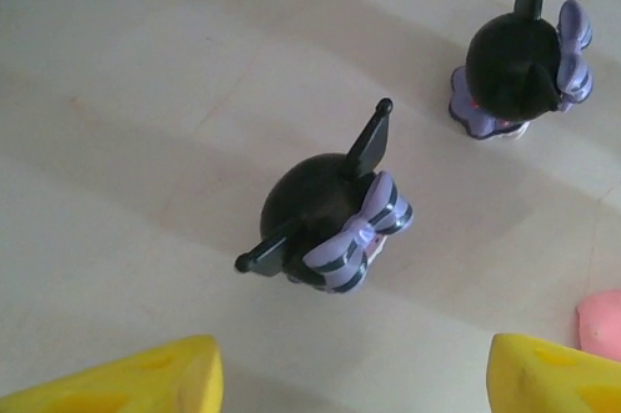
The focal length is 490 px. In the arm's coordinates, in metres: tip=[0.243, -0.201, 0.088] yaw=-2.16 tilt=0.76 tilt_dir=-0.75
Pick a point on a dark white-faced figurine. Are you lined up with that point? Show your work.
Dark white-faced figurine: pixel (330, 215)
Where the gripper would land if lowered straight down: (321, 348)
Error right in the picture ≈ -0.003 m
Error up in the picture ≈ 0.033 m
Picture right, in the arm's axes = (cos(yaw), sin(yaw)) = (cos(-2.16), sin(-2.16)) = (-0.556, -0.831)
Picture up, in the arm's axes = (-sin(yaw), cos(yaw)) = (0.831, -0.556)
Move = error right × picture right + error up × picture up = -0.003 × (-0.556, -0.831) + 0.033 × (0.831, -0.556) = (0.029, -0.016) m
Goal = tip + move = (0.243, -0.201) + (0.029, -0.016) = (0.272, -0.217) m
Length of the move = √(0.029² + (-0.016)²) = 0.033 m
Lined up (within 0.02 m)? 0.033 ≥ 0.02, so no
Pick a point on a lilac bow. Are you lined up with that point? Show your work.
Lilac bow: pixel (339, 258)
Where the gripper would land if lowered straight down: (321, 348)
Error right in the picture ≈ -0.001 m
Error up in the picture ≈ 0.021 m
Picture right, in the arm's axes = (cos(yaw), sin(yaw)) = (cos(-2.16), sin(-2.16)) = (-0.556, -0.831)
Picture up, in the arm's axes = (-sin(yaw), cos(yaw)) = (0.831, -0.556)
Move = error right × picture right + error up × picture up = -0.001 × (-0.556, -0.831) + 0.021 × (0.831, -0.556) = (0.018, -0.011) m
Goal = tip + move = (0.243, -0.201) + (0.018, -0.011) = (0.261, -0.212) m
Length of the move = √(0.018² + (-0.011)²) = 0.021 m
Lined up (within 0.02 m)? 0.021 ≥ 0.02, so no
